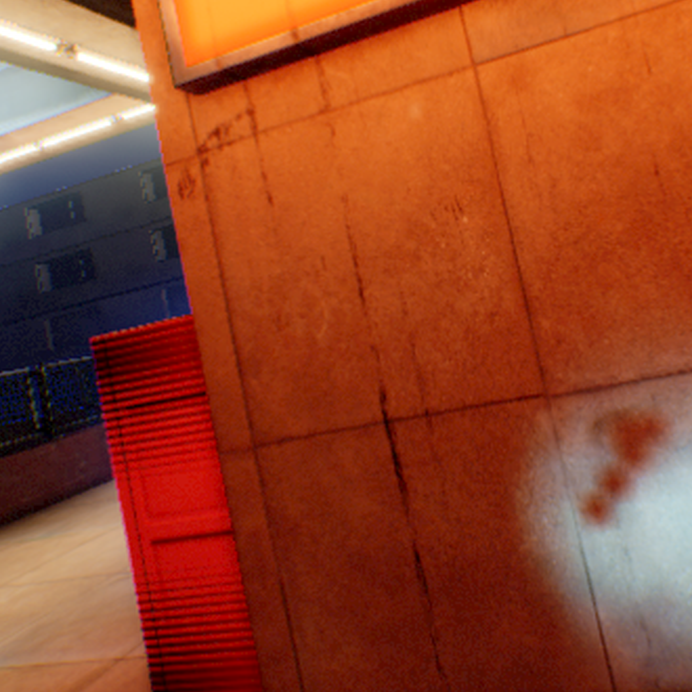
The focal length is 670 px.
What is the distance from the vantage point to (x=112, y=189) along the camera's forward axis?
1410 inches

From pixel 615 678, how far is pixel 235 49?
323cm

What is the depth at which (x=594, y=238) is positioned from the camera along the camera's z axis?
2.67 metres

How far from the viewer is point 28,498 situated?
38.5ft

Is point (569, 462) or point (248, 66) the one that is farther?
point (248, 66)

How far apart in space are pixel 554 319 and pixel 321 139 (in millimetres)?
1394

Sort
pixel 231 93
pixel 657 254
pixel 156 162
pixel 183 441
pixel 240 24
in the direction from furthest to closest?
pixel 156 162 → pixel 183 441 → pixel 231 93 → pixel 240 24 → pixel 657 254

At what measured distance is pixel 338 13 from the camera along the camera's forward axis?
9.33ft

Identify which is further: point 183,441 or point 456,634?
point 183,441

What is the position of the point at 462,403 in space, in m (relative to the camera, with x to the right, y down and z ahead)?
(0.53, 0.25, 3.04)

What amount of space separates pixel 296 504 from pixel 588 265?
181 cm

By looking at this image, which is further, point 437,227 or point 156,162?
point 156,162

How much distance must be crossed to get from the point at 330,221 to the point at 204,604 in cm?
219

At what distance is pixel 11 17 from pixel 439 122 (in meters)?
7.60

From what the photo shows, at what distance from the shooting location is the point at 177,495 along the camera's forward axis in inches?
159

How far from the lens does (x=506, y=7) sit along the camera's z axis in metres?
2.69

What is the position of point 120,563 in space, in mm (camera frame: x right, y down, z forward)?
(-2071, 2004, 7414)

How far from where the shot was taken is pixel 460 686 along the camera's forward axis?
323cm

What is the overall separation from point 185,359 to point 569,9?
266 cm

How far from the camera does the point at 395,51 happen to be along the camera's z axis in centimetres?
295

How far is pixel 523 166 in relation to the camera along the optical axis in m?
2.76

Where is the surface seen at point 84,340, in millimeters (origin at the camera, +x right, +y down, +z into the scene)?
(-13010, -667, 38080)

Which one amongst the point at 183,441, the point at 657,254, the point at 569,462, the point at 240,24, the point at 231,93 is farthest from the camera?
the point at 183,441
